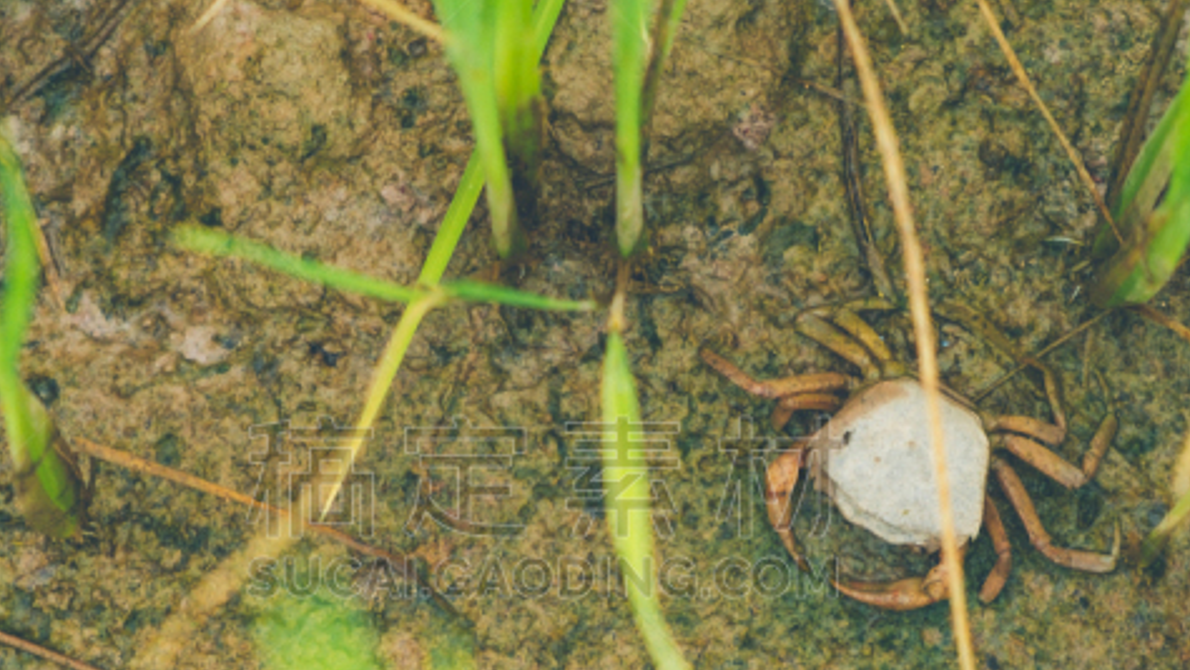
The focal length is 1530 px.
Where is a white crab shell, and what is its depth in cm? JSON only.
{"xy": [900, 462], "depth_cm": 30.3}
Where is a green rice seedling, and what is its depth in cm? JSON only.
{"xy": [648, 575], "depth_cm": 30.8}
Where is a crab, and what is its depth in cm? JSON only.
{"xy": [905, 470], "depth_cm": 30.3}
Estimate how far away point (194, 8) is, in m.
0.321
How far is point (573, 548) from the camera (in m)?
0.310
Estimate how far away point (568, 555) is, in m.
0.310
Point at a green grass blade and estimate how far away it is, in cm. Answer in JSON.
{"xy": [360, 277], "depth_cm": 27.2}
